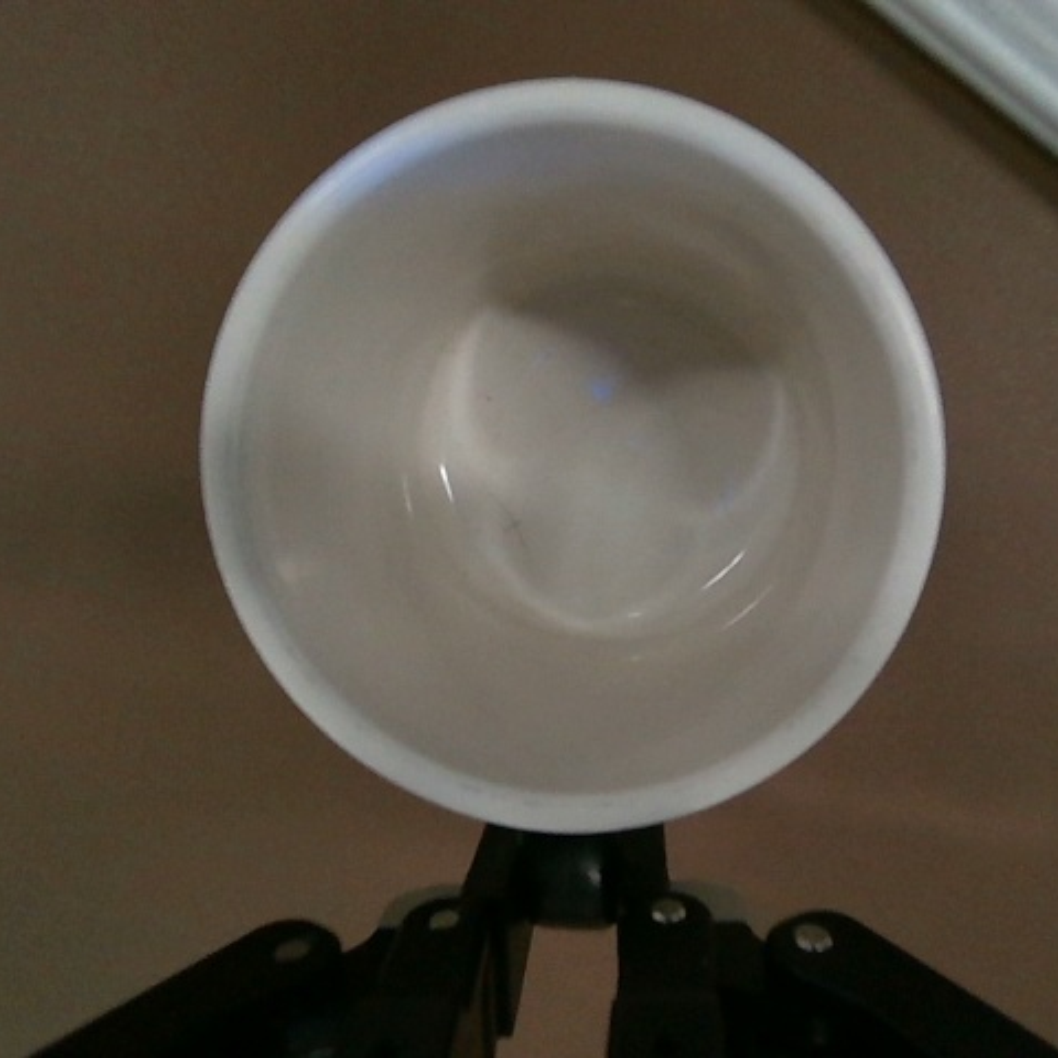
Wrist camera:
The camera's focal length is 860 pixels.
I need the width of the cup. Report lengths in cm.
About 9.5 cm.

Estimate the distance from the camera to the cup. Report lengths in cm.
About 17.6 cm.

